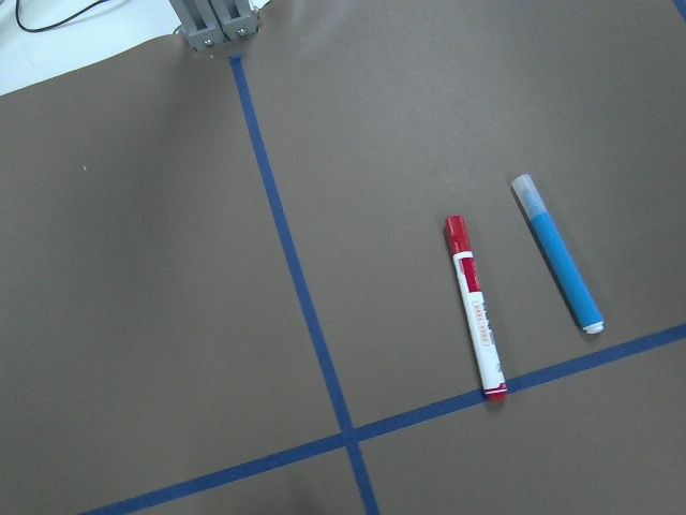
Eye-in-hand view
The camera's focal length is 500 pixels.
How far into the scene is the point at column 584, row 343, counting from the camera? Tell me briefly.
Approximately 37.2 cm.
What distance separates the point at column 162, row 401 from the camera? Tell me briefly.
39.5 cm from the camera.
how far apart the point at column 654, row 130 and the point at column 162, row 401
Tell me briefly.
They're about 45.8 cm apart.
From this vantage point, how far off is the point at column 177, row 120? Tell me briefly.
I'd estimate 46.3 cm.
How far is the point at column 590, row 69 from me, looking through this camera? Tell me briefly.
It's about 43.2 cm away.
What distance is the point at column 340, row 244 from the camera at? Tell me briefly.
About 41.3 cm.
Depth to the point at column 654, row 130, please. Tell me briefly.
It's roughly 41.1 cm from the lens.
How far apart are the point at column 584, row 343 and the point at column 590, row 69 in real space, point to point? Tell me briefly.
~23.9 cm
